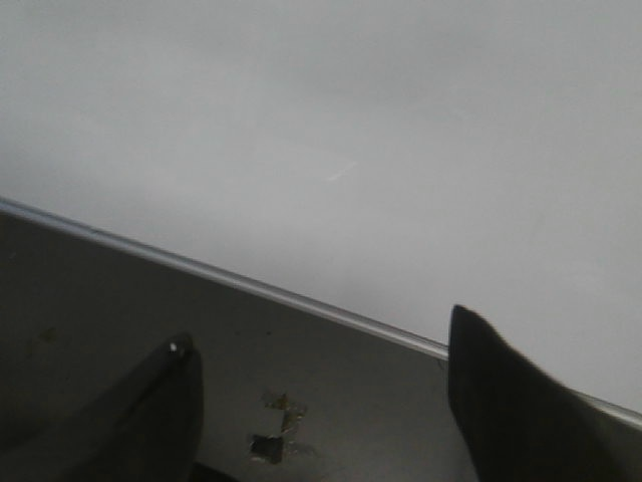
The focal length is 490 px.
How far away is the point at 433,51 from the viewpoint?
296 mm

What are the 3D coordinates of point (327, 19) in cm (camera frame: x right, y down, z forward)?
(0.6, -12.7, 30.1)

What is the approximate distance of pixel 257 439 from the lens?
1.050 metres

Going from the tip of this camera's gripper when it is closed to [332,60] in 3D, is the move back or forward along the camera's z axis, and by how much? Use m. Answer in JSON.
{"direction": "forward", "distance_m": 0.198}

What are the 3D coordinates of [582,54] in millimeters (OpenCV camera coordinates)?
(147, -97, 276)

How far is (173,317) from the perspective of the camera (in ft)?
3.771

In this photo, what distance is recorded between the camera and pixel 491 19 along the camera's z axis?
278mm

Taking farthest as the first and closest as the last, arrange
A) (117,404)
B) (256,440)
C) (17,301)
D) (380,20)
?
(17,301) → (256,440) → (380,20) → (117,404)

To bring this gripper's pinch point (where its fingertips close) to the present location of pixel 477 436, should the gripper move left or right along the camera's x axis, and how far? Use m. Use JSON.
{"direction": "right", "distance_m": 0.029}

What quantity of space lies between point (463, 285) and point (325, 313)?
0.123 metres

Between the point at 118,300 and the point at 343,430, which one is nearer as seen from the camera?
the point at 343,430

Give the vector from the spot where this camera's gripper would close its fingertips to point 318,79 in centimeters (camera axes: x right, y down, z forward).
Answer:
(-0.3, -13.0, 20.7)

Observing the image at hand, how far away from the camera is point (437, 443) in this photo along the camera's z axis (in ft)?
3.498

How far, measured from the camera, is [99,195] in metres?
0.437

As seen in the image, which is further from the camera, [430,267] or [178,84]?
[430,267]

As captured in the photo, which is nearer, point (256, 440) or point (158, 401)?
point (158, 401)

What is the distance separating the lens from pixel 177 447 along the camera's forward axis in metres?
0.097

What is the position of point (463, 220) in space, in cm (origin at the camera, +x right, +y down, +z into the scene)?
(10.5, -0.7, 35.5)

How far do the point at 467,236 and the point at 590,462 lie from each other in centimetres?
30.9

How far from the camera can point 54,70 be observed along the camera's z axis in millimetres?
372

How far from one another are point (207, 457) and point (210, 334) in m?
0.253

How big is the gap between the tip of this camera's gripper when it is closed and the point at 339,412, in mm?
1031

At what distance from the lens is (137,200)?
0.428 m

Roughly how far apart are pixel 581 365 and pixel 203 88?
14.33 inches

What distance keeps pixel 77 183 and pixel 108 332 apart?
791 millimetres

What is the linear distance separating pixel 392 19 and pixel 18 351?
1.134 m

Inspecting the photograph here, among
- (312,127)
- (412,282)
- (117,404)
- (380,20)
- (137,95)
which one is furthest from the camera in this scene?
(412,282)
